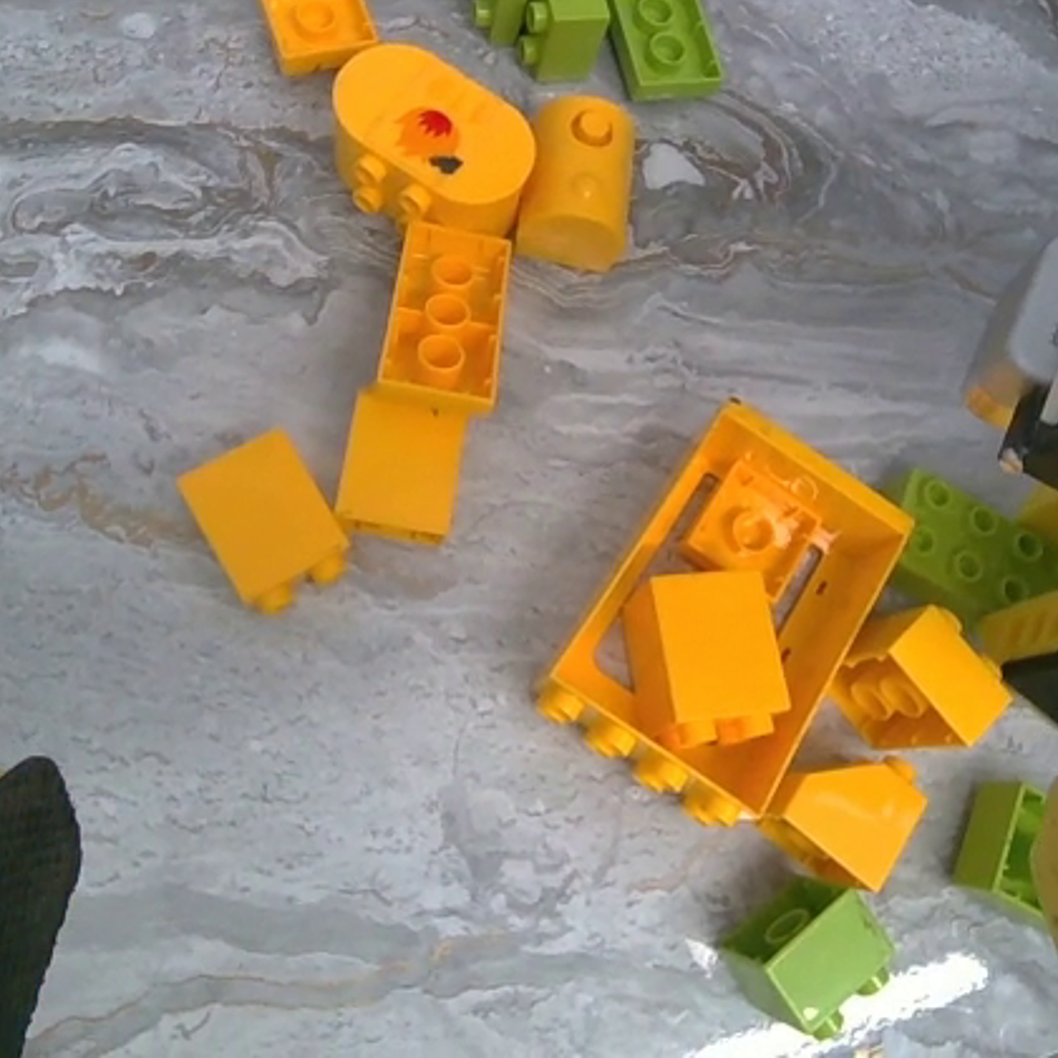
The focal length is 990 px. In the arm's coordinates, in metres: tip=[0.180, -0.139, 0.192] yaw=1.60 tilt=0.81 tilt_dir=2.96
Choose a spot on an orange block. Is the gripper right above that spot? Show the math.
Orange block: pixel (701, 631)
Spot straight below the gripper: (401, 811)
Gap right in the image ~ 0.073 m
Gap up in the image ~ 0.045 m
Image right, in the arm's axes = (cos(yaw), sin(yaw)) = (cos(1.60), sin(1.60)) = (-0.029, 1.000)
Image up, in the arm's axes = (-sin(yaw), cos(yaw)) = (-1.000, -0.029)
Move = gap right * image right + gap up * image up = 0.073 * (-0.029, 1.000) + 0.045 * (-1.000, -0.029) = (-0.047, 0.072) m
New position = tip + move = (0.180, -0.139) + (-0.047, 0.072) = (0.133, -0.067) m
Length of the move = sqrt((-0.047)**2 + 0.072**2) = 0.086 m
Lined up (within 0.02 m)? 0.086 >= 0.02, so no
